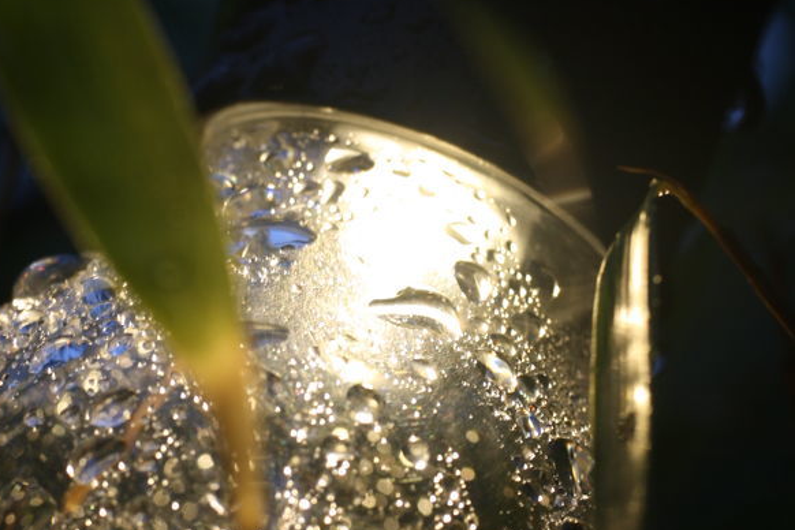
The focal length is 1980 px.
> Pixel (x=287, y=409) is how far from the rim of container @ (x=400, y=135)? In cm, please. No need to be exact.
3 cm
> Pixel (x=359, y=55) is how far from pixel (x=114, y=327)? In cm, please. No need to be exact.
4 cm
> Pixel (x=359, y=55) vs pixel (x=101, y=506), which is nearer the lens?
Pixel (x=101, y=506)
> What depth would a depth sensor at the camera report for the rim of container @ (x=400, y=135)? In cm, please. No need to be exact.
15 cm
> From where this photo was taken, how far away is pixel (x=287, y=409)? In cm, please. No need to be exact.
13 cm
